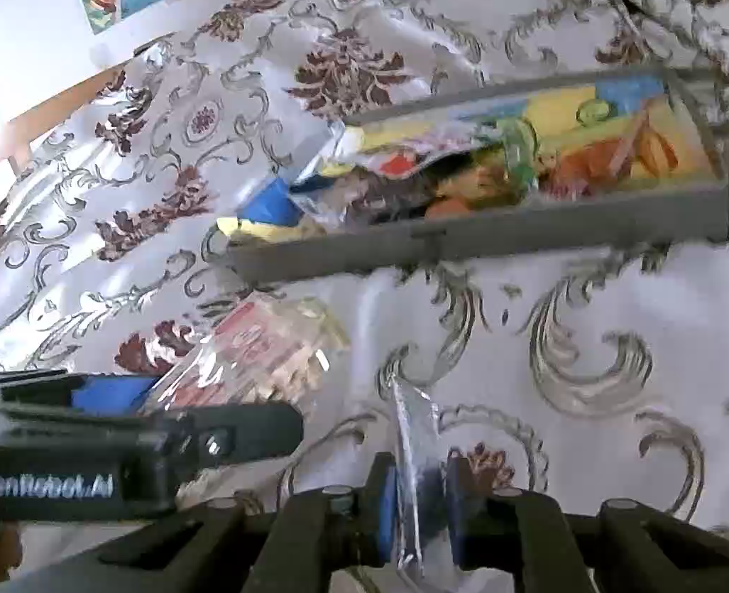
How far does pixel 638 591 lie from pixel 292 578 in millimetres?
48

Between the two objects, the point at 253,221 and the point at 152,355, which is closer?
the point at 152,355

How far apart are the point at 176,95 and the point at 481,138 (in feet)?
1.565

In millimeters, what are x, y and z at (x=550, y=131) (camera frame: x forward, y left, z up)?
(439, -164, 152)

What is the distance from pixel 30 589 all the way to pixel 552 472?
0.184 metres

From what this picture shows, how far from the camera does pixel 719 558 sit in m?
0.057

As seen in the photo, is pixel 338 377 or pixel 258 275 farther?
pixel 258 275

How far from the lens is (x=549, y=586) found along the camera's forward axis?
0.058 metres

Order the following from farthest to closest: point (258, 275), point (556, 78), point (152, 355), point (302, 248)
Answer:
point (556, 78) > point (258, 275) > point (302, 248) > point (152, 355)

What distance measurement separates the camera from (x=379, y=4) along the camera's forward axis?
0.660 m

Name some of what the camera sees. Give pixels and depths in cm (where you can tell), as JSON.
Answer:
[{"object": "thin clear packet", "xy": [413, 453]}, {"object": "bedspread", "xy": [590, 346], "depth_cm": 23.0}]

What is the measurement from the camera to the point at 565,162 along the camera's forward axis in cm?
30.0

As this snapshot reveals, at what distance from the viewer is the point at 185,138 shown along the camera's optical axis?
0.646 meters

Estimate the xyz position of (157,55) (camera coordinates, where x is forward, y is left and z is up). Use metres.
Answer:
(0.872, 0.398, 0.461)

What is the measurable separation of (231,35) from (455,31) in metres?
0.358

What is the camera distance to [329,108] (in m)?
0.609

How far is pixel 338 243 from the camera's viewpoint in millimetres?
351

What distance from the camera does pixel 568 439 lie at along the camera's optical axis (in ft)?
0.652
